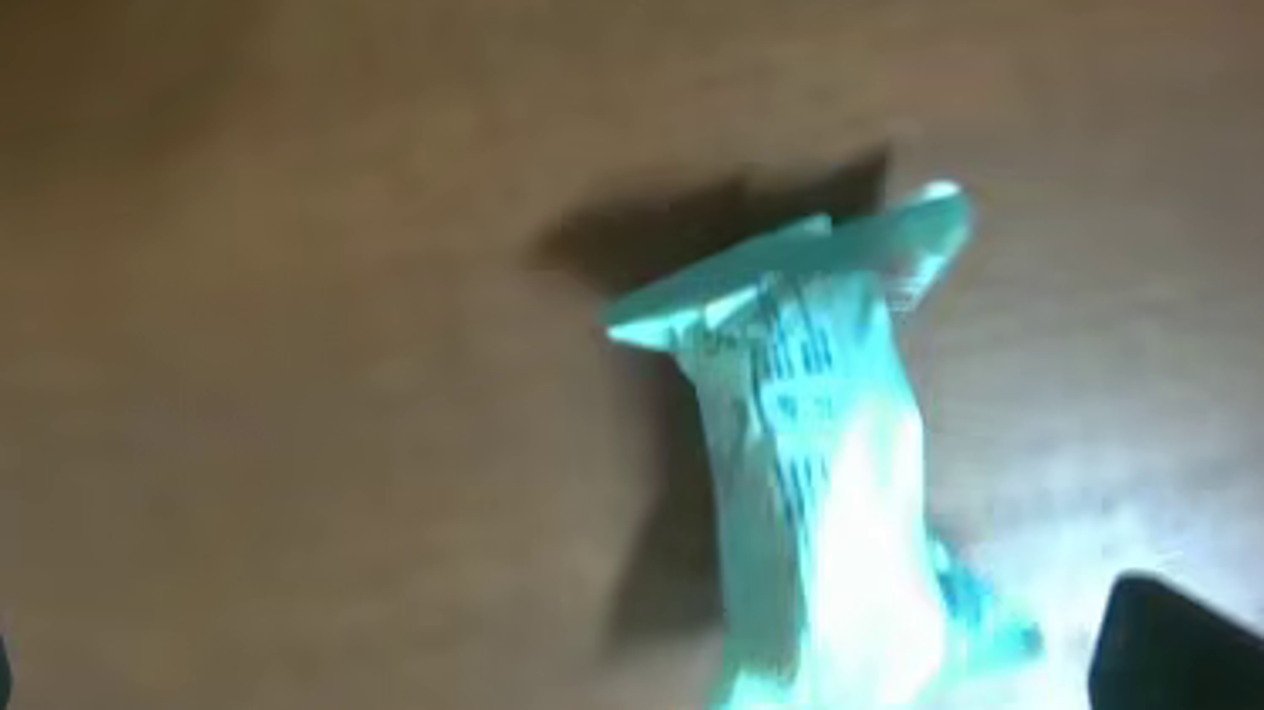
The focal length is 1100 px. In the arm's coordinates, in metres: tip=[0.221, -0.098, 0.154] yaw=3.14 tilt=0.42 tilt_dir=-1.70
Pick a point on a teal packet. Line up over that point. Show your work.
Teal packet: at (866, 617)
Going straight down, the gripper lands at: (515, 362)
Offset right in the image ~ 0.069 m
Offset up in the image ~ -0.044 m
Image right, in the arm's axes = (cos(yaw), sin(yaw)) = (cos(3.14), sin(3.14)) = (-1.000, 0.002)
Image up, in the arm's axes = (-sin(yaw), cos(yaw)) = (-0.002, -1.000)
Move = offset right * image right + offset up * image up = 0.069 * (-1.000, 0.002) + (-0.044) * (-0.002, -1.000) = (-0.069, 0.044) m
Goal = tip + move = (0.221, -0.098) + (-0.069, 0.044) = (0.152, -0.054) m
Distance to move = sqrt((-0.069)**2 + 0.044**2) = 0.082 m
Lined up before the move (within 0.02 m)? 0.082 >= 0.02, so no
